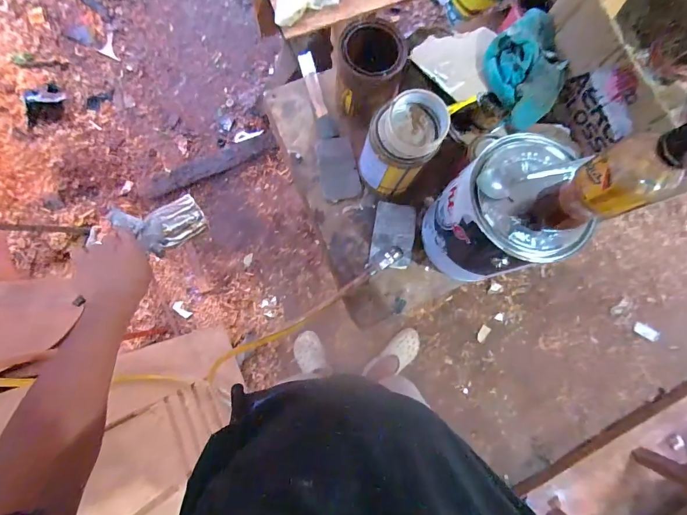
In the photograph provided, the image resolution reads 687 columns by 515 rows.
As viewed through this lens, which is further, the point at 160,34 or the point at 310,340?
the point at 160,34

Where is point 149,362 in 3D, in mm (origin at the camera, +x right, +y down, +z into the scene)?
(-570, 310, 1020)

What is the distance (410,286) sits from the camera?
0.594m

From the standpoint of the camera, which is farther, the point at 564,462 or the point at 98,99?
the point at 98,99

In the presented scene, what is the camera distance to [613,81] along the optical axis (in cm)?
47.3

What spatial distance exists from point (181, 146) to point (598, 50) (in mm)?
1377

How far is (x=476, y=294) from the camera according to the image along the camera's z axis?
1.339m

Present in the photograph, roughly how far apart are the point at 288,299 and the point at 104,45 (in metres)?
1.288

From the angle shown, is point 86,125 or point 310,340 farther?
point 86,125

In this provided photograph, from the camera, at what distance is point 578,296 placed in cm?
131.5

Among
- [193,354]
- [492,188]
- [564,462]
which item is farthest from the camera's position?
[564,462]

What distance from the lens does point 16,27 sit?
136.3 cm

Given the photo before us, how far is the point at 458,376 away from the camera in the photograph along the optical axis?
4.165ft

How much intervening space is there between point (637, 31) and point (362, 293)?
2.413 ft

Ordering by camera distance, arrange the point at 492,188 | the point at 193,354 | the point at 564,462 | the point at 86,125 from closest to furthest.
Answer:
the point at 492,188 → the point at 193,354 → the point at 564,462 → the point at 86,125

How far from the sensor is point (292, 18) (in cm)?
69.1

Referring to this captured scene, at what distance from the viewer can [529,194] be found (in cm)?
43.4

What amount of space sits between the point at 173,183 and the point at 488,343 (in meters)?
1.313

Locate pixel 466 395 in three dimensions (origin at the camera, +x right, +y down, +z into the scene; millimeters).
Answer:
(445, 502, 1261)

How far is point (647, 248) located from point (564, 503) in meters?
0.980

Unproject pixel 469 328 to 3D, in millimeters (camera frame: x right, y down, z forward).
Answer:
(473, 266, 1307)

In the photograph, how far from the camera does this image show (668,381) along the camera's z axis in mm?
1317

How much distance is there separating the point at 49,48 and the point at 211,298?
3.952ft
